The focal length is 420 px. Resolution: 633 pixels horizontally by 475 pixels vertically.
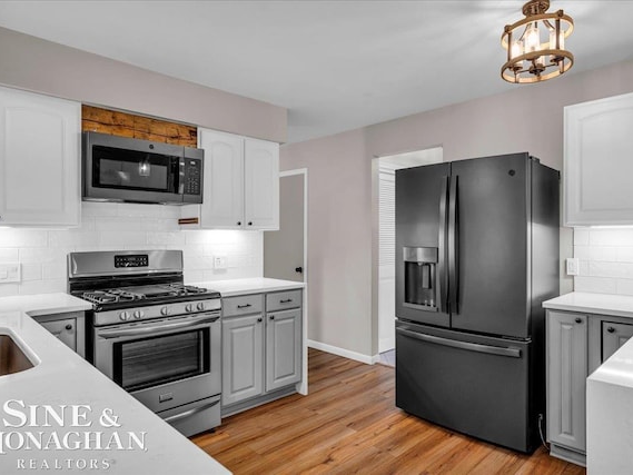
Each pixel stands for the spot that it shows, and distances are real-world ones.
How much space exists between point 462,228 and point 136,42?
235 centimetres

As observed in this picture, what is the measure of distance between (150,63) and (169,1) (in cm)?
84

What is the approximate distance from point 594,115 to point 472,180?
0.83 m

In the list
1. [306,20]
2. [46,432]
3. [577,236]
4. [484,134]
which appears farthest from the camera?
[484,134]

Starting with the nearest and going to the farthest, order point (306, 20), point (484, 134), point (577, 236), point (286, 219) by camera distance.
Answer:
point (306, 20)
point (577, 236)
point (484, 134)
point (286, 219)

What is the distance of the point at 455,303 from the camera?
2731mm

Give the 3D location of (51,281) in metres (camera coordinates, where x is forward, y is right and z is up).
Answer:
(2.74, -1.71, -0.29)

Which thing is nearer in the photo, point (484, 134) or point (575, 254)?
point (575, 254)

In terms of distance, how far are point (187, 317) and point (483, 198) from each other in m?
2.06

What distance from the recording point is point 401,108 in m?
3.78

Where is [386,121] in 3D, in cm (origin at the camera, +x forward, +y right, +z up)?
(420, 71, 117)

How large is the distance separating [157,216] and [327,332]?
2.42 m

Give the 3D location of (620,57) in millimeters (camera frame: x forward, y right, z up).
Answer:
(2676, 1986, 1178)

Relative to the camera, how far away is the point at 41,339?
1.52 metres

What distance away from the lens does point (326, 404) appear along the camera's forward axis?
10.8ft

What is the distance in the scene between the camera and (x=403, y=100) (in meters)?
3.56

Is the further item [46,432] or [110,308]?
[110,308]

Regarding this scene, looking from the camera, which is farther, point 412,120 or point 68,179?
point 412,120

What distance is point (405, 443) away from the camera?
267 centimetres

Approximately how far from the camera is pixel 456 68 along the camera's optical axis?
2.88 metres

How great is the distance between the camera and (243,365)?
10.1ft

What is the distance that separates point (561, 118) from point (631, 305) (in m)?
1.41

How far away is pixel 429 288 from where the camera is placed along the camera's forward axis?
2887 mm
